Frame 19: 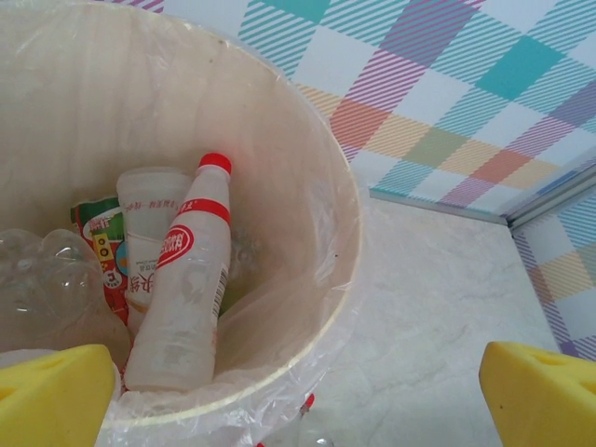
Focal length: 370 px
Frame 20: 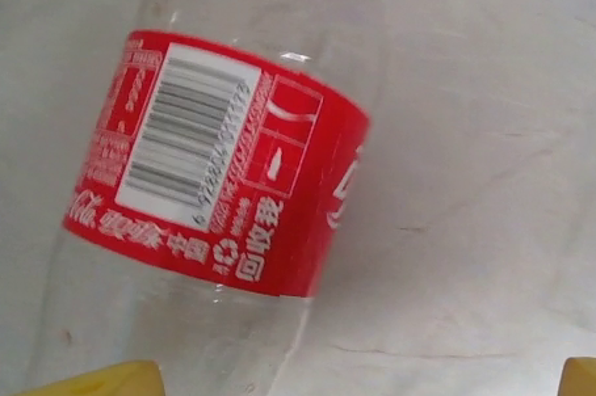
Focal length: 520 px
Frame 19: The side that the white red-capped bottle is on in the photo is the left.
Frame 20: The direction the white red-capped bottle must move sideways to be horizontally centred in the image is right.
